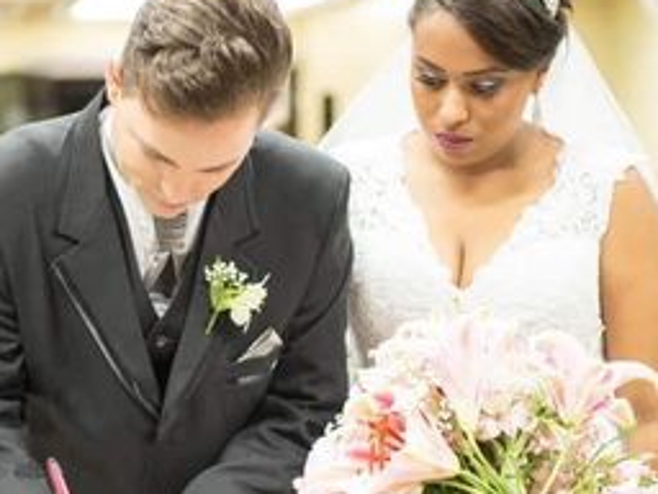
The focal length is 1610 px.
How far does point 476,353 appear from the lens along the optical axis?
6.62ft

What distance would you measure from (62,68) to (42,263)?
24798mm

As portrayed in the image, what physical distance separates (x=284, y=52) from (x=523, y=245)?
70 cm

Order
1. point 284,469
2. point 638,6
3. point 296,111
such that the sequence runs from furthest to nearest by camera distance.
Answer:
point 296,111 > point 638,6 > point 284,469

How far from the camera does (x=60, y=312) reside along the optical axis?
2.52 m

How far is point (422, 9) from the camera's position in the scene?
274 cm

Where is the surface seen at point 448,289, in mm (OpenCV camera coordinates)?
(203, 74, 2804)

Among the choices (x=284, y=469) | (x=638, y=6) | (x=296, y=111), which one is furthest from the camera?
(x=296, y=111)

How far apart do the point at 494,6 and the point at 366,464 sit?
36.9 inches

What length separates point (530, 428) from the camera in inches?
79.0

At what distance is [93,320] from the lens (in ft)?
8.24

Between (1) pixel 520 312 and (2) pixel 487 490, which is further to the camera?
(1) pixel 520 312

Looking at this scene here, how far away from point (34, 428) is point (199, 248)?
1.35 feet

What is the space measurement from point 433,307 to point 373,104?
69 centimetres

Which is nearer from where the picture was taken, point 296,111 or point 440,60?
point 440,60

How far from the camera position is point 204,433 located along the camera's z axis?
258 cm

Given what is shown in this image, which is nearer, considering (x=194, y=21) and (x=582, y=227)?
(x=194, y=21)

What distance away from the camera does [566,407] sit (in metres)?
2.04

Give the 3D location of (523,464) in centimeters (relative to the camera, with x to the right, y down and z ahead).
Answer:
(24, 27, 202)

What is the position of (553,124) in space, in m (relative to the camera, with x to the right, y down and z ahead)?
(0.43, -0.24, 3.22)

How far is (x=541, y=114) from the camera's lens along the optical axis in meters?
3.25

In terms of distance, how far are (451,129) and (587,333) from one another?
17.0 inches

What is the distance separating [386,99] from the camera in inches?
132
